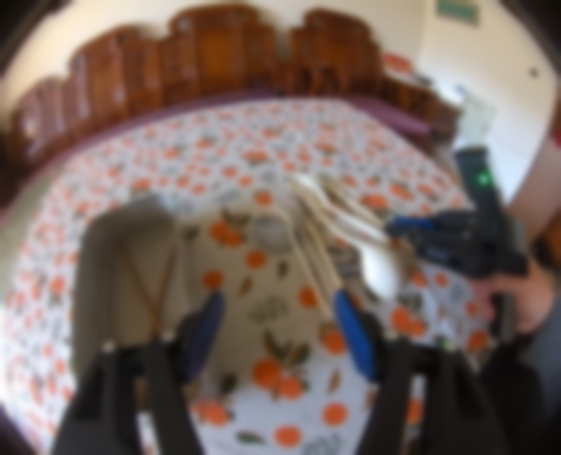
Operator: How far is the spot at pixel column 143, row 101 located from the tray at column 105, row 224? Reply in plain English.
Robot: The estimated distance from the tray at column 105, row 224 to the spot at pixel column 143, row 101 is 116.7 centimeters.
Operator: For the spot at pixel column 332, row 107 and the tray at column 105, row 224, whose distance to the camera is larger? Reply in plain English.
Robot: Of the two, the spot at pixel column 332, row 107 and the tray at column 105, row 224, the farther is the spot at pixel column 332, row 107.
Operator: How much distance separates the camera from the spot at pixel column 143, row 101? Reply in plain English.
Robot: The photo places the spot at pixel column 143, row 101 at a depth of 86.1 centimeters.
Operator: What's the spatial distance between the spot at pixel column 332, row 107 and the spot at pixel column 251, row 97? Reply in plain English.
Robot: The direct distance between the spot at pixel column 332, row 107 and the spot at pixel column 251, row 97 works out to 58.6 centimeters.
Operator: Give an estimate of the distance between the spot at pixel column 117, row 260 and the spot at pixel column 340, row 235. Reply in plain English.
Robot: In the real scene, the spot at pixel column 117, row 260 and the spot at pixel column 340, row 235 are separated by 27.4 centimeters, point to point.
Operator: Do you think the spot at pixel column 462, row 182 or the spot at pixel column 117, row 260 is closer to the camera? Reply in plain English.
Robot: When the spot at pixel column 462, row 182 and the spot at pixel column 117, row 260 are compared by distance to the camera, the closer is the spot at pixel column 117, row 260.
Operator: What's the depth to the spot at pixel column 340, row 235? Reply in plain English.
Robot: The spot at pixel column 340, row 235 lies at roughly 24.4 centimeters from the camera.
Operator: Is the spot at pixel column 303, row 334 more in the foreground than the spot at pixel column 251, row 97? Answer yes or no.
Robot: yes
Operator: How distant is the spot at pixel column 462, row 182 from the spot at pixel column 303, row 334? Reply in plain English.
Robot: From the spot at pixel column 303, row 334 to the spot at pixel column 462, row 182 it is 188.4 centimeters.
